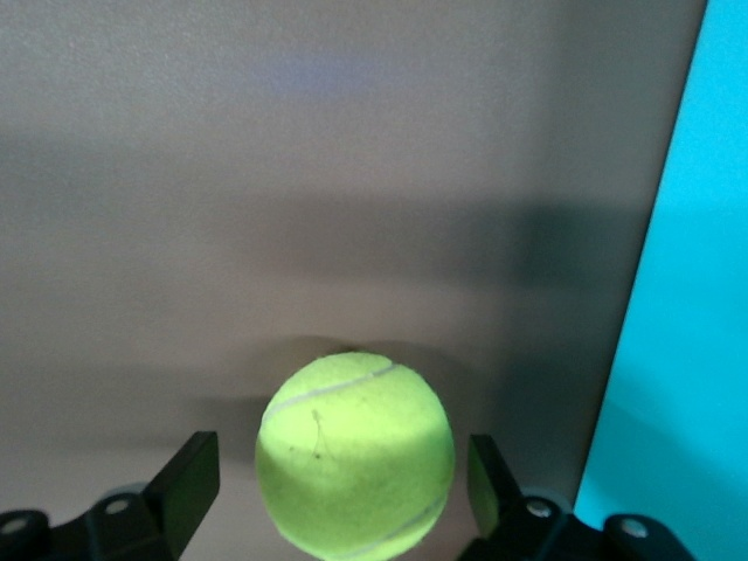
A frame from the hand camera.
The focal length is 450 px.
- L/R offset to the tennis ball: Right by 0.4 cm
